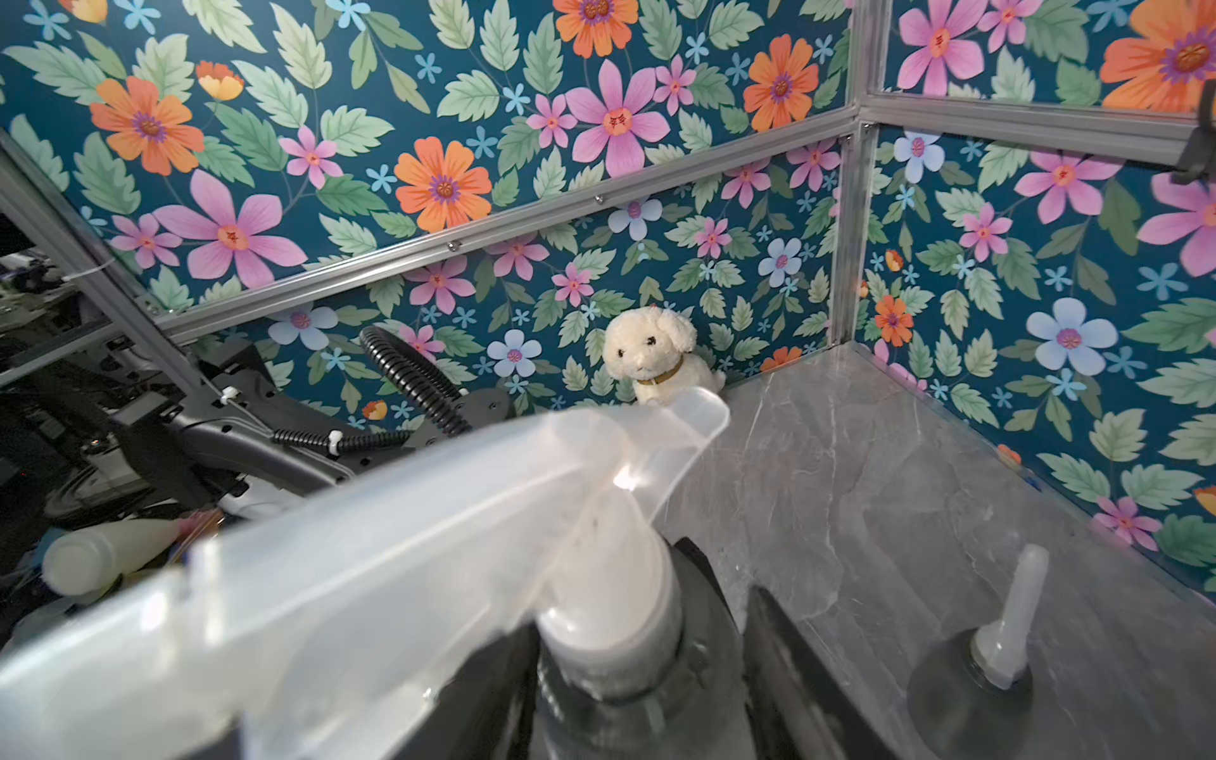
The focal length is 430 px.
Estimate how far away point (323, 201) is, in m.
0.533
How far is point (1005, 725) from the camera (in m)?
0.324
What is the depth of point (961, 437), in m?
0.641
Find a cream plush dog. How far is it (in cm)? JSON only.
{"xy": [658, 360], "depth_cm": 66.3}
